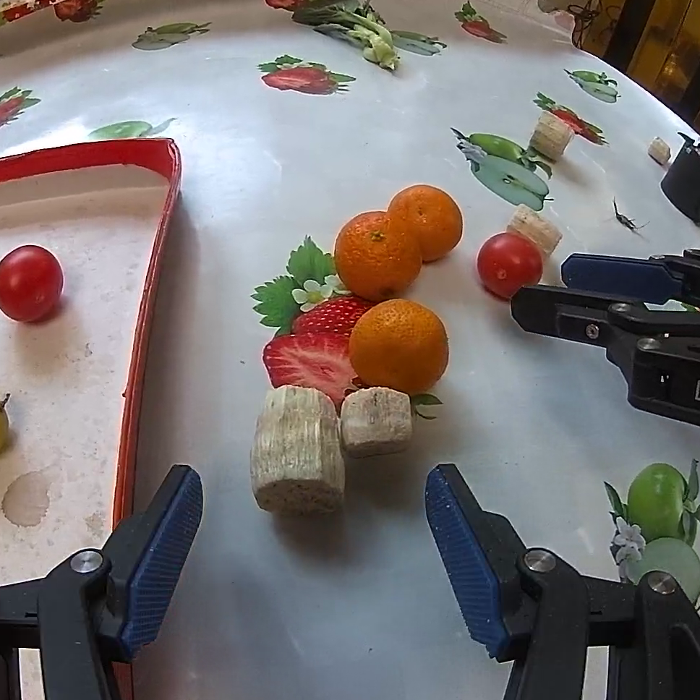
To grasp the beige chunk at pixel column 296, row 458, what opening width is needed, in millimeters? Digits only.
26
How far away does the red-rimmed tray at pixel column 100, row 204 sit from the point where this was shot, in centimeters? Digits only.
20.5
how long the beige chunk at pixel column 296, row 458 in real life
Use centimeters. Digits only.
3.9
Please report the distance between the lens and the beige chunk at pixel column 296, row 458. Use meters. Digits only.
0.123
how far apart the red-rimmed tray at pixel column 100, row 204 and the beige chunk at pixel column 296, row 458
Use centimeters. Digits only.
17.2
